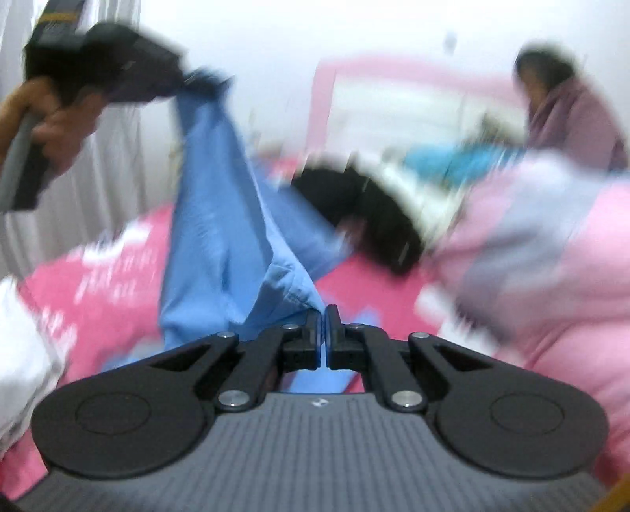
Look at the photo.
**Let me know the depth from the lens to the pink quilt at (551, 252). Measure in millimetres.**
Roughly 279 mm.

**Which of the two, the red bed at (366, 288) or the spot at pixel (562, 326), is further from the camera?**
The red bed at (366, 288), I'd say.

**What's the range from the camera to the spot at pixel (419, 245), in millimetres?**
Looks like 551 mm.

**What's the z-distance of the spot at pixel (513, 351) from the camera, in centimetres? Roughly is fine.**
Somewhere near 34 cm.

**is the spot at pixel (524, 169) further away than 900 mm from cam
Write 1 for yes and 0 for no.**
0

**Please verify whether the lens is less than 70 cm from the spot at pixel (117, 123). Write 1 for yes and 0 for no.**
0

